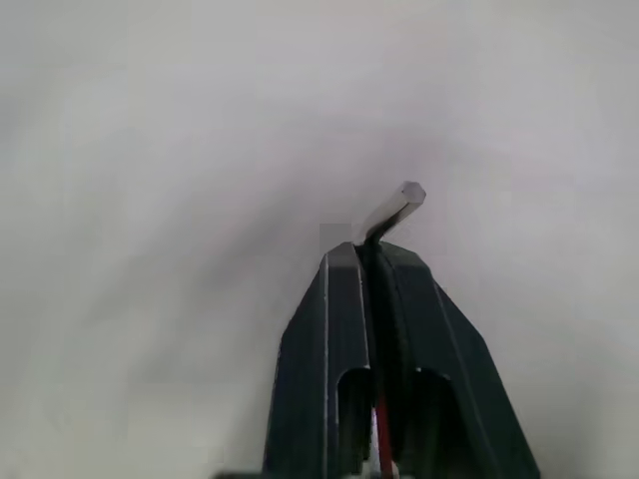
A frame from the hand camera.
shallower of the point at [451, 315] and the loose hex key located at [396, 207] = the point at [451, 315]
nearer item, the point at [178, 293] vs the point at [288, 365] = the point at [288, 365]
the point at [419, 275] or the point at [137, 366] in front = the point at [419, 275]
